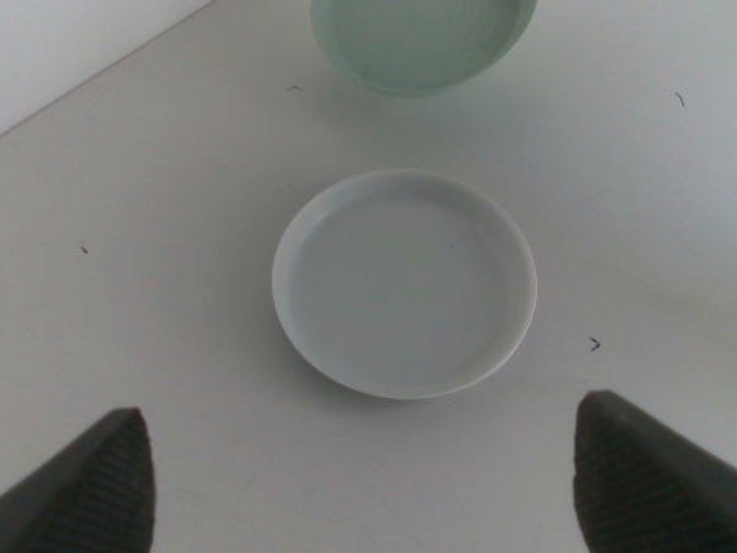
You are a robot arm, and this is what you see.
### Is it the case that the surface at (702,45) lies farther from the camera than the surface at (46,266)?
Yes

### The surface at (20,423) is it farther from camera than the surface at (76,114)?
No

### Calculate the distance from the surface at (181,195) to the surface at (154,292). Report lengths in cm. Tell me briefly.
Just about 10 cm.

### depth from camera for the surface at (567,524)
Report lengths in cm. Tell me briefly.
43 cm.

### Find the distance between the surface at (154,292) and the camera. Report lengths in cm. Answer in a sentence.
It's roughly 53 cm from the lens.

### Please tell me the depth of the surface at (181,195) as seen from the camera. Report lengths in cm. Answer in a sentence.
I'd say 59 cm.

